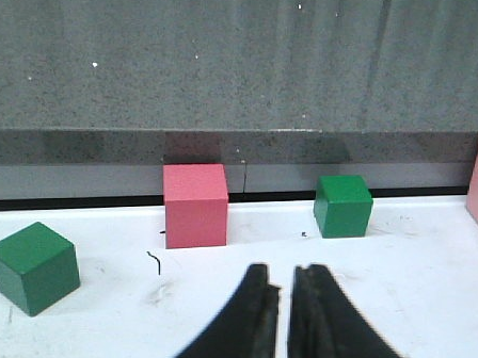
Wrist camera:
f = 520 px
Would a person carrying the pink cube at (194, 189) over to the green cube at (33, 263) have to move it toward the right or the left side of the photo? left
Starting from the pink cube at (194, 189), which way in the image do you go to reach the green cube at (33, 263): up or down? down
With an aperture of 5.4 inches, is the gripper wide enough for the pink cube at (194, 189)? yes
